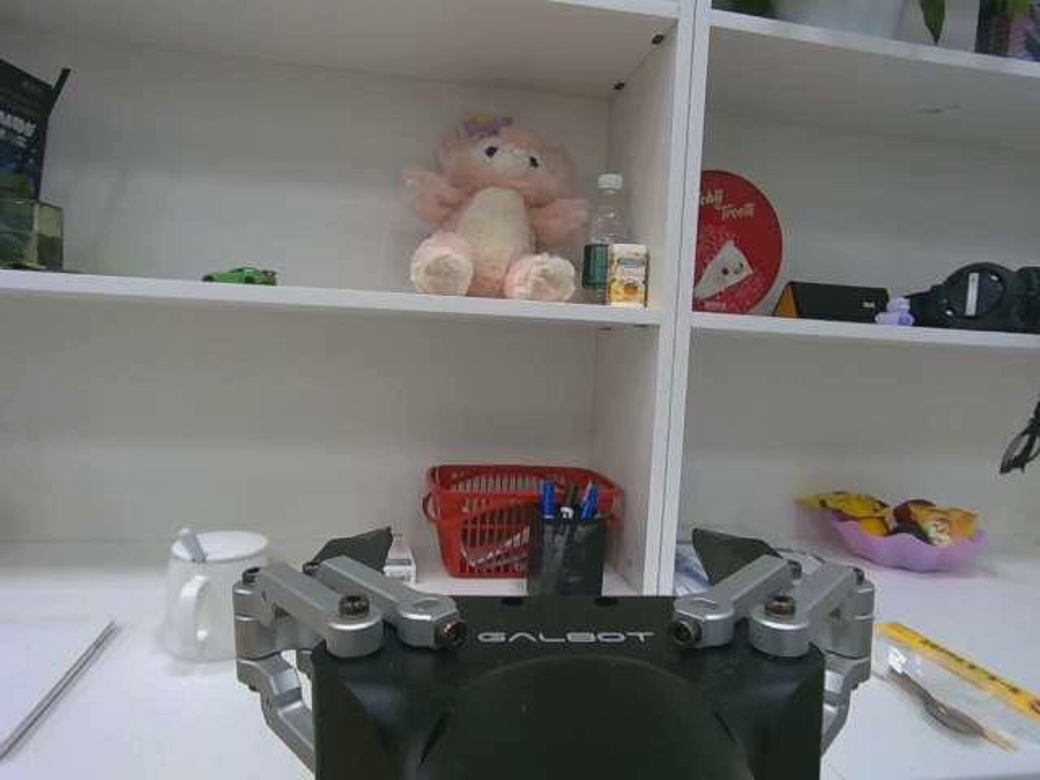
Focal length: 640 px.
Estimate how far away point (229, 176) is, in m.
0.865
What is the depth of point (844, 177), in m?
1.027
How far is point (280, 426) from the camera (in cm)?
89.9
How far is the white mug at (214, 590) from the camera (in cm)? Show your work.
Actual size ≈ 11.6 cm
Opposite edges: (208, 660), (220, 531)
Size in the image = √((220 - 208)² + (660 - 531)²) = 130 px
Distance from the camera = focal length × actual size / size in the image = 640 × 11.6 / 130 = 57.1 cm
